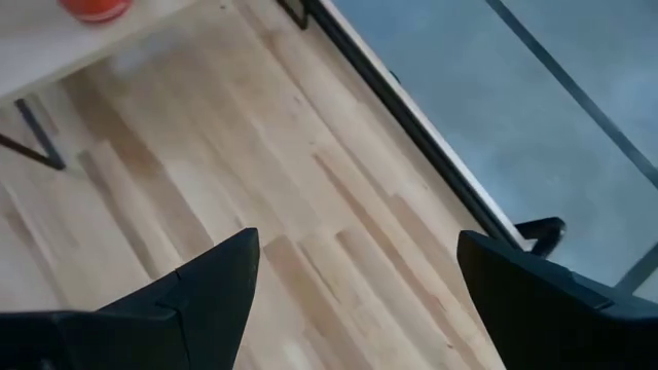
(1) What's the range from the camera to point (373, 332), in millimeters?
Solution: about 436 millimeters
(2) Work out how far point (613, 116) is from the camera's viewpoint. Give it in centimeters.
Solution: about 161.1 centimeters
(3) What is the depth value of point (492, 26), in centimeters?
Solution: about 167.0 centimeters
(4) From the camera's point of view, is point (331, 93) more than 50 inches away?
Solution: no
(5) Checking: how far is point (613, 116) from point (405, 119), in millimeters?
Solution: about 1682 millimeters
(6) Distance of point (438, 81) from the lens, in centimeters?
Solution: about 155.3 centimeters
